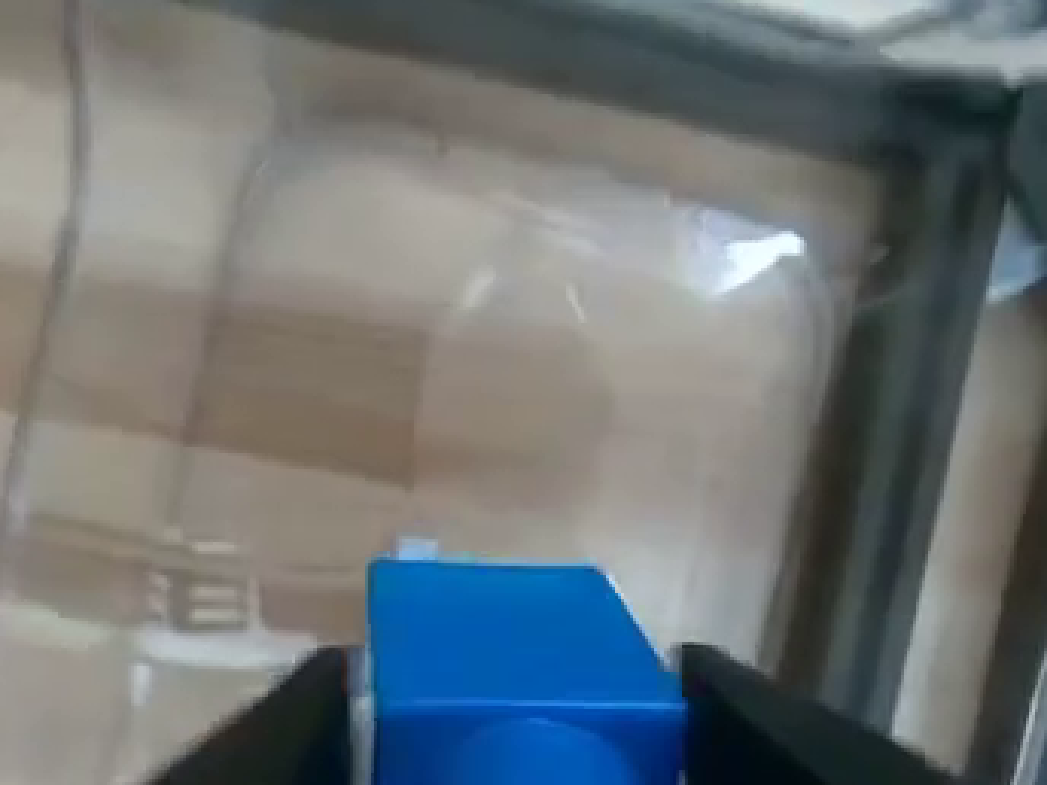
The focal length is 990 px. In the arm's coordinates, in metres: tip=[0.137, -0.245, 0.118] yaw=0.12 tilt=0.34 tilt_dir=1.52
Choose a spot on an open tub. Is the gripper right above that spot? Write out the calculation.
Open tub: pixel (445, 451)
Going straight down, the gripper lands at: (526, 681)
Gap right in the picture ≈ 0.000 m
Gap up in the picture ≈ 0.029 m
Picture right, in the arm's axes = (cos(yaw), sin(yaw)) = (cos(0.12), sin(0.12)) = (0.993, 0.120)
Picture up, in the arm's axes = (-sin(yaw), cos(yaw)) = (-0.120, 0.993)
Move = gap right * picture right + gap up * picture up = 0.000 * (0.993, 0.120) + 0.029 * (-0.120, 0.993) = (-0.003, 0.029) m
Goal = tip + move = (0.137, -0.245) + (-0.003, 0.029) = (0.134, -0.216) m
Length of the move = sqrt((-0.003)^2 + 0.029^2) = 0.029 m
Lined up (within 0.02 m)? 0.029 >= 0.02, so no
